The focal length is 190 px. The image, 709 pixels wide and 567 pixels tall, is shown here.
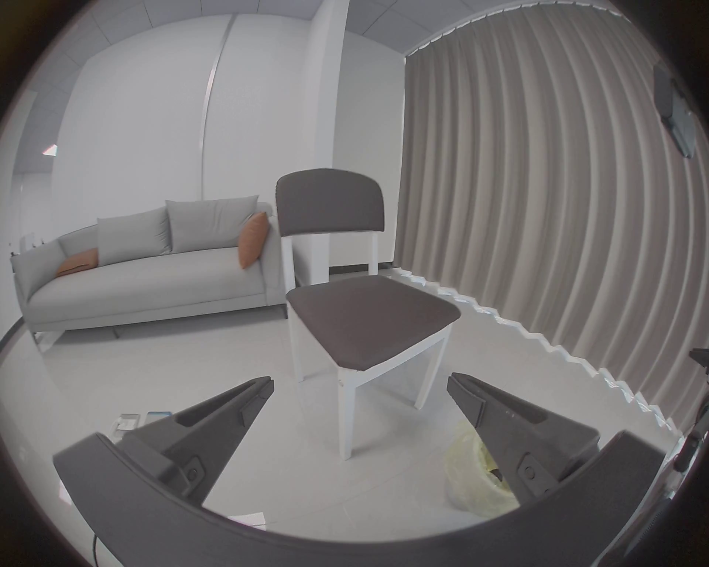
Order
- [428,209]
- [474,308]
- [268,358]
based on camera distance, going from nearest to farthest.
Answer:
1. [268,358]
2. [474,308]
3. [428,209]

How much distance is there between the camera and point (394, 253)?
223.4cm

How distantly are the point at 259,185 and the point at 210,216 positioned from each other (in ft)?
1.657

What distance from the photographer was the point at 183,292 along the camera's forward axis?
83.5 centimetres

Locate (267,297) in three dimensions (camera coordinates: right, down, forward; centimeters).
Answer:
(-53.3, 7.9, 110.1)

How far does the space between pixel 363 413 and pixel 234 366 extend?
63.3 centimetres

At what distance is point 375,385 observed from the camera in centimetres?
74.4

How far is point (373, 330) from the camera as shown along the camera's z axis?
0.373 metres

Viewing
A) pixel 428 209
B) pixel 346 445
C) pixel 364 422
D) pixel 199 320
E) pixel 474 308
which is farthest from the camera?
pixel 428 209

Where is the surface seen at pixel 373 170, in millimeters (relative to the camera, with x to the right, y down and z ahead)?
(188, -1172, 1801)

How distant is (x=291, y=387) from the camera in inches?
28.24

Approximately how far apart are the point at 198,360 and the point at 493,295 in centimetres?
216.3

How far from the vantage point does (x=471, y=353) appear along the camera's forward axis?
0.893 metres

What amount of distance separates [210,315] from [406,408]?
53.80 inches

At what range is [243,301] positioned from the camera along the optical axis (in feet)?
3.446

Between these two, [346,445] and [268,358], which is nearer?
[346,445]

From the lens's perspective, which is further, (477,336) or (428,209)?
(428,209)

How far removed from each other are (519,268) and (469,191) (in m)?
0.859

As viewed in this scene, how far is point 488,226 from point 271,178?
6.274 feet

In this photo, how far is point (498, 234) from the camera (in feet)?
4.311

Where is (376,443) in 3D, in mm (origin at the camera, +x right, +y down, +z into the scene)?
(66, 513, 510)

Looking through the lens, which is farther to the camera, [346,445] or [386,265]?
[386,265]

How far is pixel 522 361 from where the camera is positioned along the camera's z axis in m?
0.786
